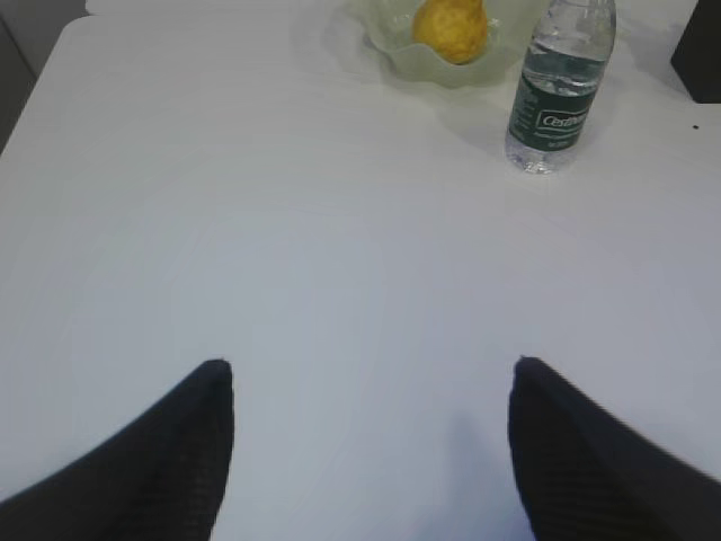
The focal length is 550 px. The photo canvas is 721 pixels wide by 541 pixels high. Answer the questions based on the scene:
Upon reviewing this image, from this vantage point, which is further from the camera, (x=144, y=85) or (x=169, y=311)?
(x=144, y=85)

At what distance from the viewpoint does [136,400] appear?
319 mm

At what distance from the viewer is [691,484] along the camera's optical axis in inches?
2.89

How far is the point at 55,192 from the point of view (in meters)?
0.412

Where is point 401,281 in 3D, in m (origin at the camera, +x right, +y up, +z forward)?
(0.028, -0.020, 0.372)

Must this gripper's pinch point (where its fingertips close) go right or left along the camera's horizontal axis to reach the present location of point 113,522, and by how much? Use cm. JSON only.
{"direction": "left", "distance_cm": 3.2}

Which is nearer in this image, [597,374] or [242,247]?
[597,374]

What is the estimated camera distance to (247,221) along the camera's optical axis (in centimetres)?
40.0

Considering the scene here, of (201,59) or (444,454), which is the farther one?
(201,59)

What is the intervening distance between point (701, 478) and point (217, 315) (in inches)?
12.18

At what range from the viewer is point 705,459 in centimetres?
31.0

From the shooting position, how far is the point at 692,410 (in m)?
0.326

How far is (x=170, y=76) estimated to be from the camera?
1.640 ft

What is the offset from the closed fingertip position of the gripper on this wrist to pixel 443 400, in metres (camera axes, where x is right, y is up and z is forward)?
(0.046, -0.055, 0.203)

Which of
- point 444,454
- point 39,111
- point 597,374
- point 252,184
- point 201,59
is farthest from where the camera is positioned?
point 201,59

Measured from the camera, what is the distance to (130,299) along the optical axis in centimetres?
35.8

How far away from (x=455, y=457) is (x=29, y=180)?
1.180 feet

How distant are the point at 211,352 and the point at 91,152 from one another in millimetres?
209

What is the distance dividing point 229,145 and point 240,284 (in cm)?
13.6

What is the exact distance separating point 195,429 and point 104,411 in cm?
25.3

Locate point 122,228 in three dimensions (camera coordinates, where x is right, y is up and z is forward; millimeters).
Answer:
(-168, 17, 393)

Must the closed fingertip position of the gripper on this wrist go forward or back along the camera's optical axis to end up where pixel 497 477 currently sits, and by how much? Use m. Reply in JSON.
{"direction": "forward", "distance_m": 0.179}

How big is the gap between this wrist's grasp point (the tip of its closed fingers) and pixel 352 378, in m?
0.214

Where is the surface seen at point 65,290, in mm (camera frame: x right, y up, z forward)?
(-190, -25, 361)

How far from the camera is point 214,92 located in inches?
19.14

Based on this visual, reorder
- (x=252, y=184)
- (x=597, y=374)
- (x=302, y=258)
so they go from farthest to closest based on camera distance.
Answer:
(x=252, y=184) > (x=302, y=258) > (x=597, y=374)

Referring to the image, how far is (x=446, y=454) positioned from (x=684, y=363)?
0.162 meters
